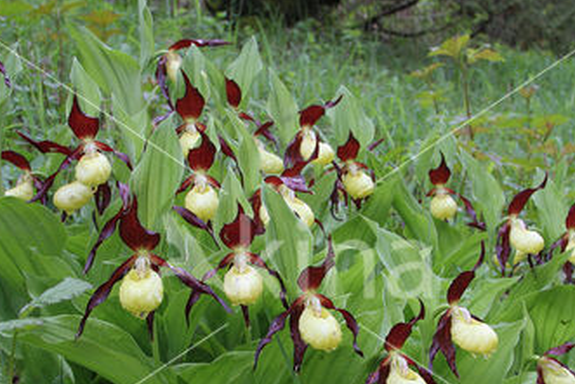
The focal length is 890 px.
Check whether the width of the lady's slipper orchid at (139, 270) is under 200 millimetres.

Yes

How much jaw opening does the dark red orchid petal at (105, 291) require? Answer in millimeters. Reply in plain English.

8 millimetres, roughly.

